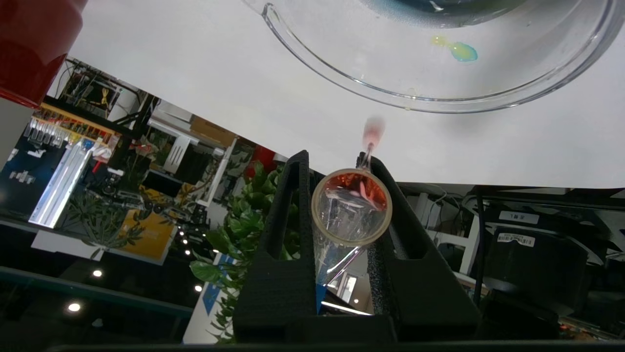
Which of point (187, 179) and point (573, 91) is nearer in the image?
point (573, 91)

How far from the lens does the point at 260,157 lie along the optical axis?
2601 mm

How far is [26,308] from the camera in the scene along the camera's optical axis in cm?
343.7

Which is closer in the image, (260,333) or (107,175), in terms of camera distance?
(260,333)

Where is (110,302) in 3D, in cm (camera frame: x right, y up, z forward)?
(-243.6, -157.4, 382.2)

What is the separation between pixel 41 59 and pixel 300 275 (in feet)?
0.684

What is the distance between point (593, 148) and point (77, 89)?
2.866 metres

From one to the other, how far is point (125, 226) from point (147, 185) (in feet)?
4.477

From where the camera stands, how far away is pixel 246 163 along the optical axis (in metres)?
4.030

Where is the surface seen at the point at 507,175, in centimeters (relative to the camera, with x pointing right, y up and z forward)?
(16.4, -0.2, 25.9)

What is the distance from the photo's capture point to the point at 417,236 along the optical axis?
8.6 centimetres

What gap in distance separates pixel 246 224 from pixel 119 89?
4.655 feet

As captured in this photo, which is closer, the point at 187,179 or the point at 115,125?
the point at 115,125

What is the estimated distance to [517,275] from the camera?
0.321 m

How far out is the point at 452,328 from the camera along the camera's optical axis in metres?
0.065

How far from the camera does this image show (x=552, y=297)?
1.001ft

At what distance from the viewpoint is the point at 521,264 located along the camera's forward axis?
32.2 centimetres
